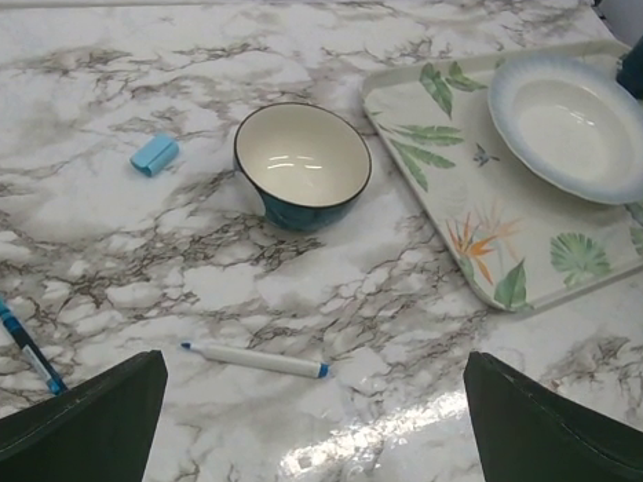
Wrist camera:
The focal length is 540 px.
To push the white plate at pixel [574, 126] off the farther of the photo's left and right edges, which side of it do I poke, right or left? right
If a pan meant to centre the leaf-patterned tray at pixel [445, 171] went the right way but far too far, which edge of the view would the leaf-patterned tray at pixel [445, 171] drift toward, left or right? left
